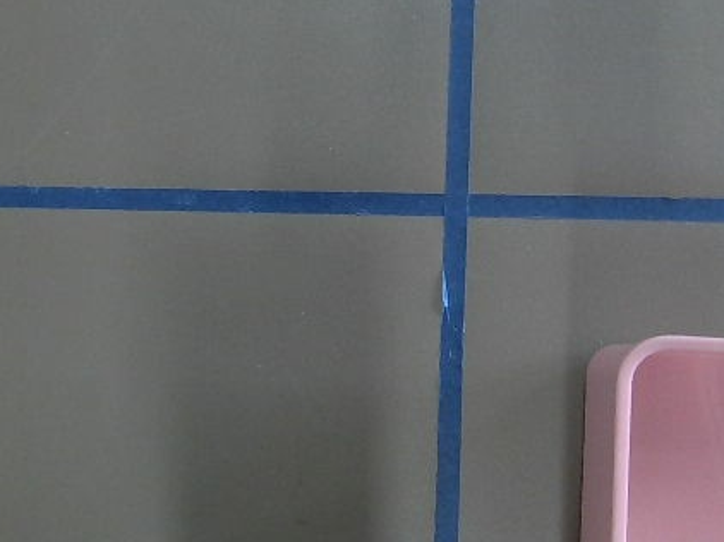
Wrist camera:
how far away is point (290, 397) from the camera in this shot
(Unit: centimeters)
Point (290, 397) sits about 34.9 cm away.
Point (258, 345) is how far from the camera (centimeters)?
Approximately 35.1 cm.
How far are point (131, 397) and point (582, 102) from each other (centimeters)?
Estimated: 23.6 cm.
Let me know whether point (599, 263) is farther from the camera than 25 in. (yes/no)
no
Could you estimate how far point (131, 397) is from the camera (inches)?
Maybe 14.0 in.
